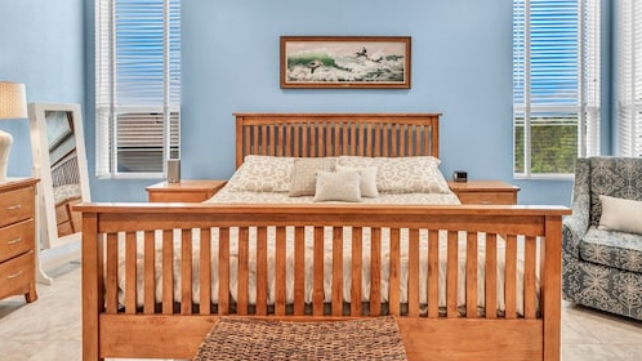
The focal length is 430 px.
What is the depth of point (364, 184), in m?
3.26
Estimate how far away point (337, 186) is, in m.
3.09
